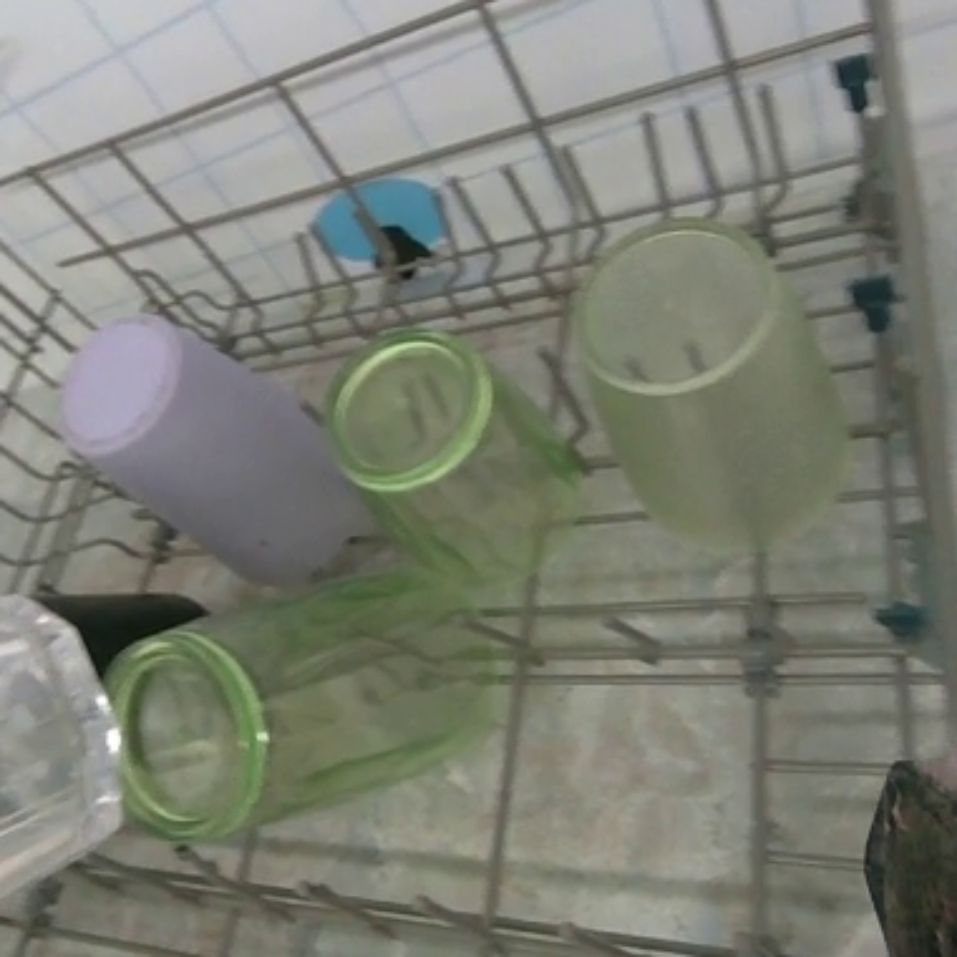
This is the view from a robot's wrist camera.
Suppose a robot drags the lavender plastic cup a little to the right. Relative to the image, is that toward the centre or away from the centre? Answer in JSON. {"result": "toward the centre"}
Where should a robot be, right or left of the lavender plastic cup, to push it away from the side edge of the picture it's nearest? Answer in JSON. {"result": "left"}
